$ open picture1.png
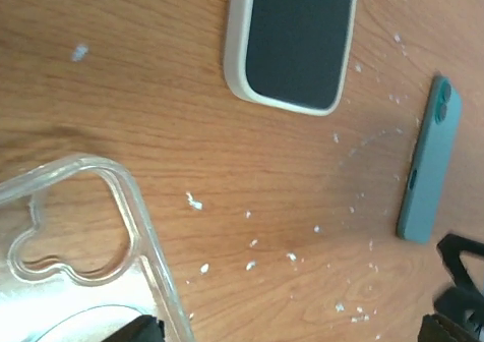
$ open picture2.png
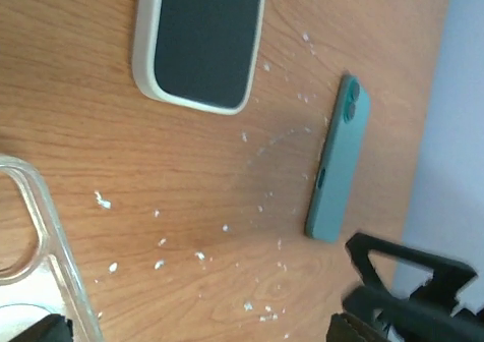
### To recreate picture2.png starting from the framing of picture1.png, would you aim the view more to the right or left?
right

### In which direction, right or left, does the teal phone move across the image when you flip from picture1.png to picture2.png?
left

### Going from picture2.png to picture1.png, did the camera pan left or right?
left

